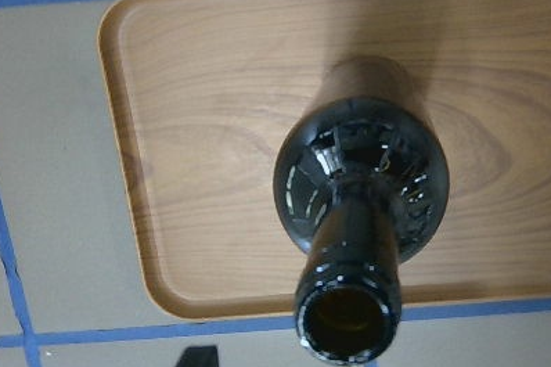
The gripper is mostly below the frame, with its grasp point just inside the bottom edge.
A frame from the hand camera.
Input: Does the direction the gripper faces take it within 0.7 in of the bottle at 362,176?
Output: No.
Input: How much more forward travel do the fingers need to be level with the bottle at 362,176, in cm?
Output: 7.3 cm forward.
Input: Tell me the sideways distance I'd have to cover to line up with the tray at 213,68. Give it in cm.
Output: 10.5 cm to the left, more or less.
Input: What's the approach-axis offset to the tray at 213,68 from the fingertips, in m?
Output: Approximately 0.251 m.
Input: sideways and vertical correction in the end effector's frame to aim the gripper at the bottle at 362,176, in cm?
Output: Move the gripper 1.2 cm to the left and 3.3 cm up.
